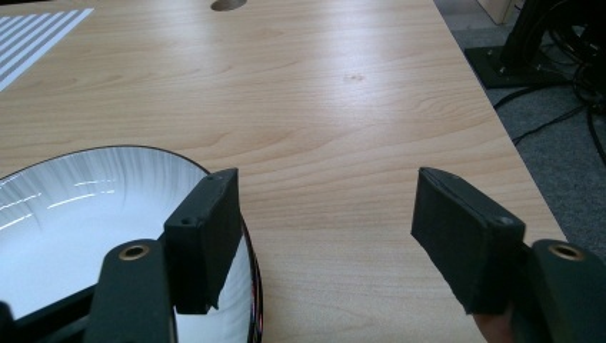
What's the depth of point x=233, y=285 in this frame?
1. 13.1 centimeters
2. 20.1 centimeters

1

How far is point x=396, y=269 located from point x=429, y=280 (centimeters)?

1.6 centimeters.

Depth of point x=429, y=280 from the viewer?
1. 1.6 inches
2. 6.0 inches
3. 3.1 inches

2

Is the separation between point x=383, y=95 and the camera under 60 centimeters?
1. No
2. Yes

2

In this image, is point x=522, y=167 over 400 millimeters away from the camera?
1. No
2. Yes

1

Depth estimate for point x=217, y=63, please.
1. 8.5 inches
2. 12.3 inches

2

